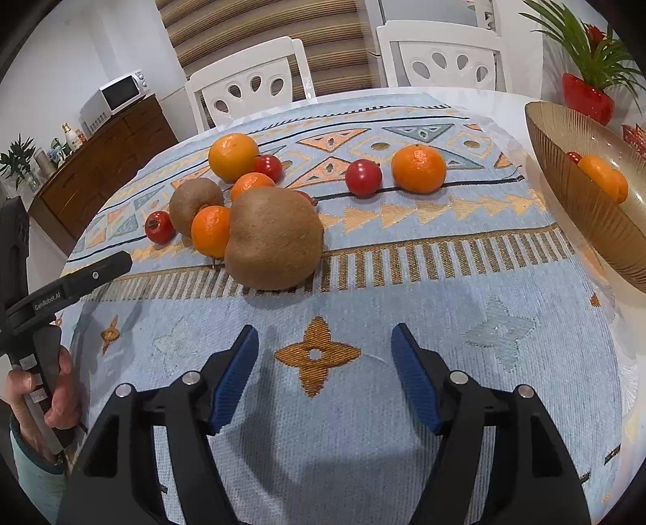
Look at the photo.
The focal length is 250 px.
Given pixel (196, 153) and pixel (377, 477), return the one farther from the camera.
Answer: Pixel (196, 153) is more distant.
The table seen at (403, 444) or pixel (261, 177): which one is nearer the camera? Write 'null' for anything that's not in the picture.
Answer: The table seen at (403, 444) sits closer.
At which pixel can you see a patterned tablecloth, and how far away, in cm? Write 'null' for anything that's not in the picture.
Answer: (431, 316), 12.1 centimetres
What's the z-distance of pixel (292, 232) from the camera? Answer in cm.
Answer: It's roughly 12.8 centimetres from the lens.
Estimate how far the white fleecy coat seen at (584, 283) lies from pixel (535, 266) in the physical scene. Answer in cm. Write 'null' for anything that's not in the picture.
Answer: null
